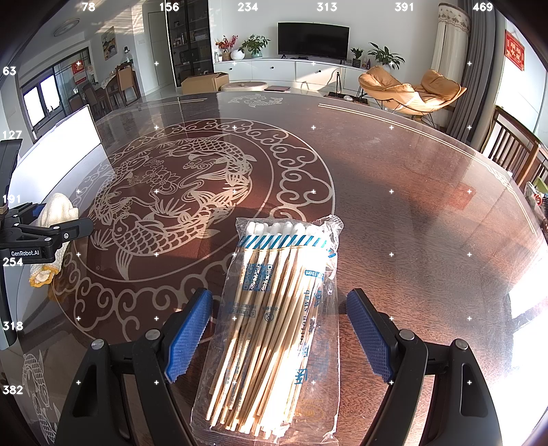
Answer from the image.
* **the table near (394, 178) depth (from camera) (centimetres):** 19.3
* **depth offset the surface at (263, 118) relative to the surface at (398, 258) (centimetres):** 14.8
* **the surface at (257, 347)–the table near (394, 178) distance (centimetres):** 20.4
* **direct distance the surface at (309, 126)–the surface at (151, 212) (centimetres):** 22.7
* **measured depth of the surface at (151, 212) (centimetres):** 16.3
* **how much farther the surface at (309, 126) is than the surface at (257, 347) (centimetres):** 18.0
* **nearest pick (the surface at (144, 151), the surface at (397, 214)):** surface at (397, 214)
